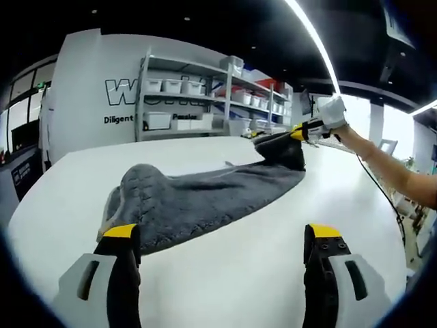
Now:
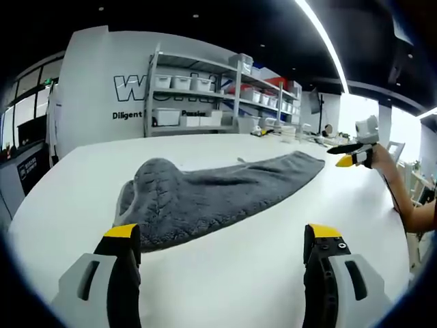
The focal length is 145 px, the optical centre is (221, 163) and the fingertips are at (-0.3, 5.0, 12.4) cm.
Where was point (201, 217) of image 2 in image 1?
[184, 223]
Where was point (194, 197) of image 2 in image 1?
[178, 202]
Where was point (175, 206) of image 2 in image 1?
[159, 211]
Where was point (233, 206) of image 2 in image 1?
[217, 211]
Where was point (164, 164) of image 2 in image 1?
[148, 170]
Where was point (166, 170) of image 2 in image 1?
[151, 176]
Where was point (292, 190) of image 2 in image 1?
[279, 193]
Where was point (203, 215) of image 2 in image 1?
[186, 221]
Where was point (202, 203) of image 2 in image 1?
[186, 209]
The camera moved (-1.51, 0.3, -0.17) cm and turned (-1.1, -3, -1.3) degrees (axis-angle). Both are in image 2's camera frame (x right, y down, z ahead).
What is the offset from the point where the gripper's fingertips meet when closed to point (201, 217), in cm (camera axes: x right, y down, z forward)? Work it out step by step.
Same point in image 1: (184, 223)
Lens distortion: too large to triangulate
Estimated depth: about 18.5 cm
Right of the camera: about -2.6 cm
Down from the camera: about 7.2 cm
Offset = (right, down, depth) - fingertips = (-2.6, 7.2, 18.5) - (-0.3, 5.0, 12.4) = (-2.3, 2.2, 6.1) cm
Between the fingers? no
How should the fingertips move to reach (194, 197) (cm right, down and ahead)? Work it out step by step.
Same point in image 1: (178, 202)
Lens distortion: small
Corrected for the turn = (178, 202) rotated by (1.1, 3, 1.3) degrees = (186, 198)
Shift in x = 186 - 194 = -8 px, too small to triangulate
Estimated depth: about 23.2 cm
Right of the camera = (x - centre x) * depth / focal length = (194 - 221) * 23.2 / 145 = -4.3 cm
Down from the camera = (y - centre y) * depth / focal length = (197 - 163) * 23.2 / 145 = 5.4 cm
Offset = (right, down, depth) - fingertips = (-4.3, 5.4, 23.2) - (-0.3, 5.0, 12.4) = (-4.0, 0.4, 10.8) cm
Between the fingers? no
